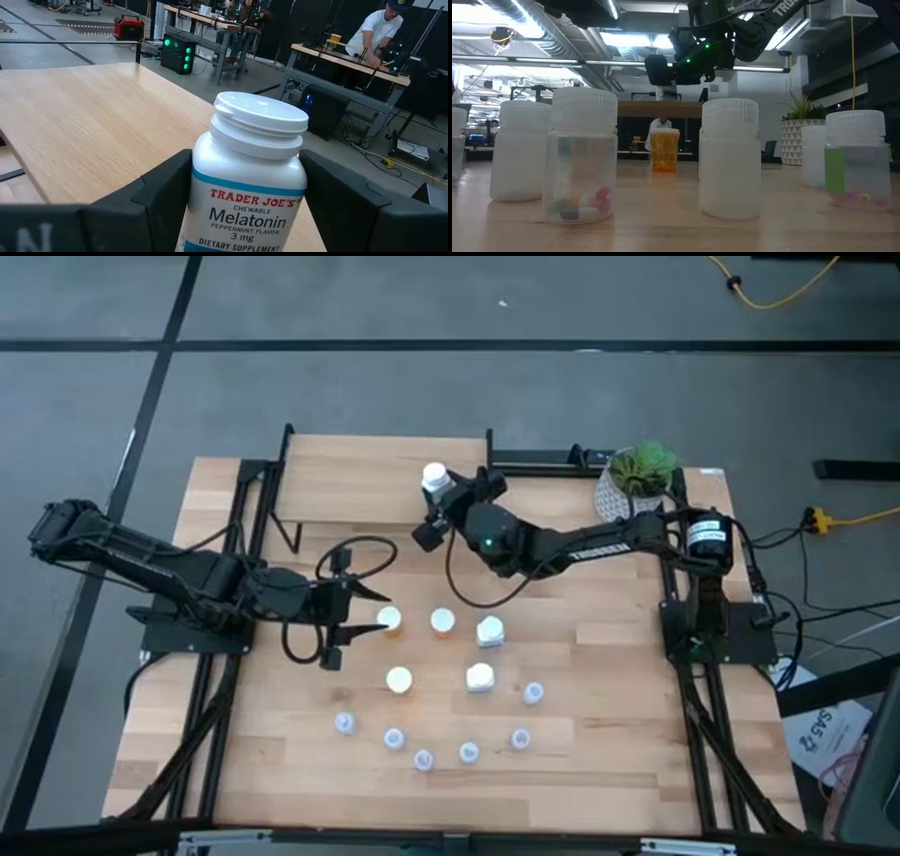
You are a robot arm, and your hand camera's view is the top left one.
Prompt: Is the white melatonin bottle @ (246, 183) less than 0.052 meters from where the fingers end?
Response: yes

